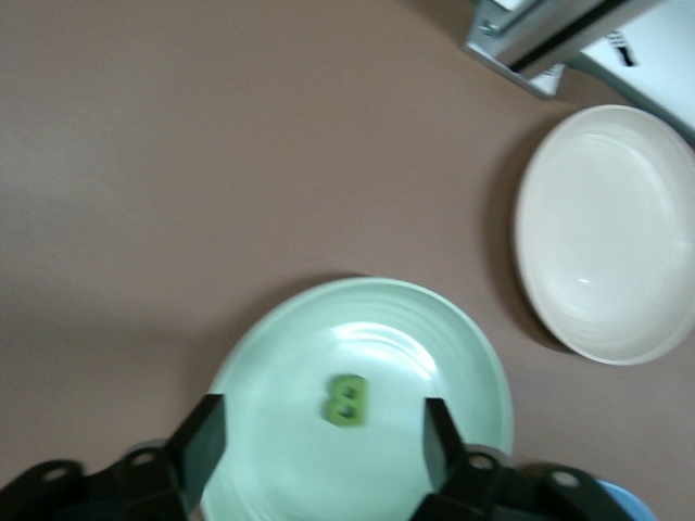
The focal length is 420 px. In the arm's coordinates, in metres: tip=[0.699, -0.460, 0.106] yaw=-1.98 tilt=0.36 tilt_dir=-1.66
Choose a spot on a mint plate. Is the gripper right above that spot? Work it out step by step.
Mint plate: at (456, 347)
Where the gripper would land: (281, 372)
Offset right in the image ≈ 0.116 m
Offset up in the image ≈ 0.008 m
Image right, in the arm's axes = (cos(yaw), sin(yaw)) = (cos(-1.98), sin(-1.98)) = (-0.398, -0.917)
Image up, in the arm's axes = (-sin(yaw), cos(yaw)) = (0.917, -0.398)
Move = offset right × image right + offset up × image up = 0.116 × (-0.398, -0.917) + 0.008 × (0.917, -0.398) = (-0.039, -0.110) m
New position = tip + move = (0.699, -0.460) + (-0.039, -0.110) = (0.660, -0.570) m
Distance to move = √((-0.039)² + (-0.110)²) = 0.117 m
Lined up (within 0.02 m)? 0.117 ≥ 0.02, so no
